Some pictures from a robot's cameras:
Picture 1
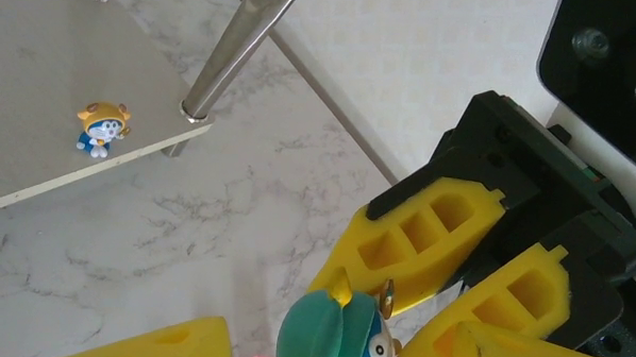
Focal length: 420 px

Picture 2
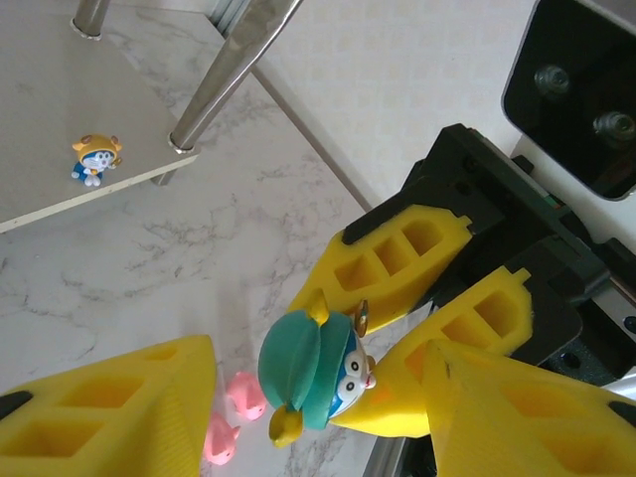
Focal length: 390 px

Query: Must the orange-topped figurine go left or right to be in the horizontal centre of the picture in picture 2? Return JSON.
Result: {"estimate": "right"}
